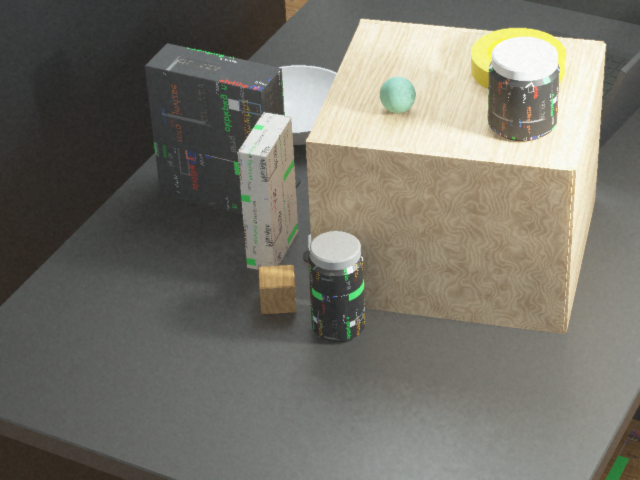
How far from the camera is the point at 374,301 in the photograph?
7.068 ft

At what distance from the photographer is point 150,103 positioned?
2282 mm

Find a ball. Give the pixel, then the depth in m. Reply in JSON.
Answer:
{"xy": [397, 94], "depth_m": 2.043}

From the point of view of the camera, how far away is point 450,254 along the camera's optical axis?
81.90 inches

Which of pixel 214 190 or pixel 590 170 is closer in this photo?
pixel 590 170

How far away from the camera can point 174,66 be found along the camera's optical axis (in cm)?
224.3

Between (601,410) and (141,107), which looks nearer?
(601,410)

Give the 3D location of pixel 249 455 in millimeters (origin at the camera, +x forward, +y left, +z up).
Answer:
(1969, 79, -242)

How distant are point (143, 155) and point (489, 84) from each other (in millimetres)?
836

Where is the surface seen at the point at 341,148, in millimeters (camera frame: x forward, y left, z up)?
(2026, -25, 106)

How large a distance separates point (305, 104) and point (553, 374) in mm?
653

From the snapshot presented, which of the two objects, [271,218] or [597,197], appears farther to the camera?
[597,197]

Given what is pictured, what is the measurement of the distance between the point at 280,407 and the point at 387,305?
21.1 centimetres

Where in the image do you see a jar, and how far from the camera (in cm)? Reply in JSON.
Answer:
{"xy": [523, 89], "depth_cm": 196.5}

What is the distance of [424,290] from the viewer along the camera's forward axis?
2.124 m

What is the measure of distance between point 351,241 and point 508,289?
7.78 inches

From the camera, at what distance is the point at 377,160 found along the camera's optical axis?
202.3 cm

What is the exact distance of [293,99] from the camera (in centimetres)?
252.4

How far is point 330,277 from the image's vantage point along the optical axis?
2.049 m
